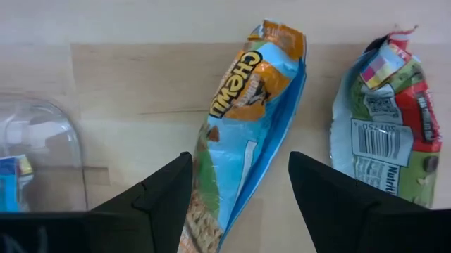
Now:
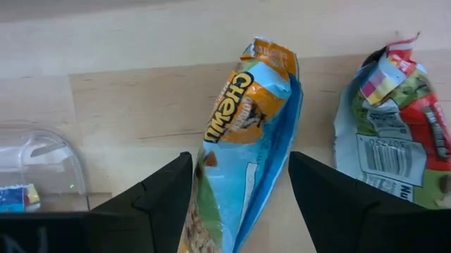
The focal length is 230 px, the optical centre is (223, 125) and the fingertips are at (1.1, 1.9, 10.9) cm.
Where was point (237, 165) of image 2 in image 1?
[237, 142]
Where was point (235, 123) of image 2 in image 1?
[240, 99]
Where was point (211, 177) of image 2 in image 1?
[212, 151]
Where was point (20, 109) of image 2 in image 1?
[16, 77]
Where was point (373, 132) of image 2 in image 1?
[368, 117]
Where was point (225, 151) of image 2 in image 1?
[228, 127]
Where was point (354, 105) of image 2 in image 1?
[352, 89]
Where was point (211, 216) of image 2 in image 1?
[210, 189]
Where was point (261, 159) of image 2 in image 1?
[260, 137]
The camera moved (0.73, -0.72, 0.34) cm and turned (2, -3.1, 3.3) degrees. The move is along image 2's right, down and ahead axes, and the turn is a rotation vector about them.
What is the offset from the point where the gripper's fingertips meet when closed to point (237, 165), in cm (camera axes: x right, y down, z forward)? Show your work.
Same point in image 1: (237, 142)
Lens distortion: small
Corrected for the turn = (237, 142) rotated by (-2, 3.1, -3.3) degrees = (251, 149)
Disparity in y = 149 - 165 = -16 px
Pixels from centre = 149 - 125 = 24 px
Depth = (focal length * move down - pixels from centre * move ahead) / disparity = (230 * (-0.72) - 24 * 0.34) / (-16) = (-165.6 - 8.16) / (-16) = -173.76 / (-16) = 10.9 cm
Right of the camera = (x - centre x) * depth / focal length = (237 - 223) * 10.9 / 230 = 0.7 cm
Down from the camera = (y - centre y) * depth / focal length = (165 - 125) * 10.9 / 230 = 1.9 cm
Offset = (right, down, depth) - fingertips = (0.7, 1.9, 10.9) - (1.1, 1.9, 10.9) = (-0.4, 0.0, 0.0) cm
Is that point where the fingertips would close? yes
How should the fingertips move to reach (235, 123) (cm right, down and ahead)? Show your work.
Same point in image 1: (240, 99)
Lens distortion: small
Corrected for the turn = (240, 99) rotated by (-2, 3.1, -3.3) degrees = (251, 106)
Disparity in y = 106 - 123 = -17 px
Pixels from centre = 106 - 125 = -19 px
Depth = (focal length * move down - pixels from centre * move ahead) / disparity = (230 * (-0.72) - (-19) * 0.34) / (-17) = (-165.6 - (-6.46)) / (-17) = -159.14 / (-17) = 9.4 cm
Right of the camera = (x - centre x) * depth / focal length = (235 - 223) * 9.4 / 230 = 0.5 cm
Down from the camera = (y - centre y) * depth / focal length = (123 - 125) * 9.4 / 230 = -0.1 cm
Offset = (right, down, depth) - fingertips = (0.5, -0.1, 9.4) - (1.1, 1.9, 10.9) = (-0.6, -2.0, -1.5) cm
Is that point where the fingertips would close? no
